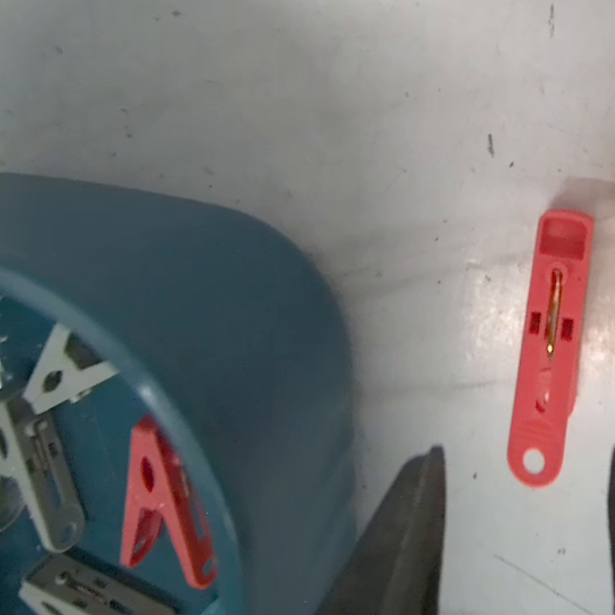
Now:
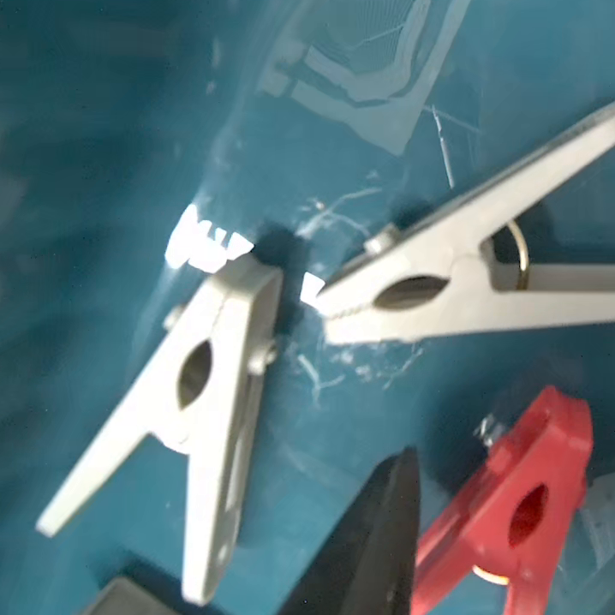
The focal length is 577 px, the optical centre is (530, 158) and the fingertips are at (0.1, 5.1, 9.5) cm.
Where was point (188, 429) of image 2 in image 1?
[12, 469]
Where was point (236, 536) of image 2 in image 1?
[83, 517]
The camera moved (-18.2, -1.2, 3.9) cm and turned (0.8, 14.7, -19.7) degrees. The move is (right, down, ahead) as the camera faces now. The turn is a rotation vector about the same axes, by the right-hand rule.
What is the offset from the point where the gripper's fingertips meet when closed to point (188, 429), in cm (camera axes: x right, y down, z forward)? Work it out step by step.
Match in image 1: (12, 469)
Lens distortion: small
Without the rotation = (12, 469) rotated by (-0.8, -14.7, 19.7) degrees = (-475, 301)
Parallax in x = -475 - 188 = -663 px
Pixels from centre = -475 - 530 = -1005 px
Depth = (focal length * move right - pixels from centre * move ahead) / parallax = (577 * (-18.2) - (-1005) * 3.9) / (-663) = (-10501.4 - (-3919.5)) / (-663) = -6581.9 / (-663) = 9.9 cm
Right of the camera ~ -5.9 cm
Down from the camera ~ 4.4 cm
From the fingertips = (right, down, depth) - fingertips = (-5.9, 4.4, 9.9) - (0.1, 5.1, 9.5) = (-6.0, -0.7, 0.4) cm
Between the fingers? no
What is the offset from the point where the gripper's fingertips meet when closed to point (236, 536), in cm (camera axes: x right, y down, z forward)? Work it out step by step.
Match in image 1: (83, 517)
Lens distortion: small
Without the rotation = (83, 517) rotated by (-0.8, -14.7, 19.7) degrees = (-375, 389)
Parallax in x = -375 - 236 = -611 px
Pixels from centre = -375 - 530 = -905 px
Depth = (focal length * move right - pixels from centre * move ahead) / parallax = (577 * (-18.2) - (-905) * 3.9) / (-611) = (-10501.4 - (-3529.5)) / (-611) = -6971.9 / (-611) = 11.4 cm
Right of the camera ~ -5.8 cm
Down from the camera ~ 7.0 cm
From the fingertips = (right, down, depth) - fingertips = (-5.8, 7.0, 11.4) - (0.1, 5.1, 9.5) = (-5.9, 1.9, 1.9) cm
Between the fingers? no
